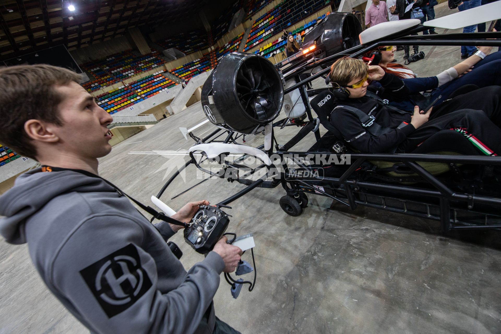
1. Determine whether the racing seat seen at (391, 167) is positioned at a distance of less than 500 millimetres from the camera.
no
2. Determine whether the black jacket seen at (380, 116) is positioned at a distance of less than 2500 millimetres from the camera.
yes
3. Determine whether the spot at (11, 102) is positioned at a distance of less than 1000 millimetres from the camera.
yes
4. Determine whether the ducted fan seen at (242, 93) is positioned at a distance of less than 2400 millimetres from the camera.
yes
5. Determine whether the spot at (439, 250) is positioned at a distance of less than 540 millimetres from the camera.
no
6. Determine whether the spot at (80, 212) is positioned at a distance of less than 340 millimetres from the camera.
no
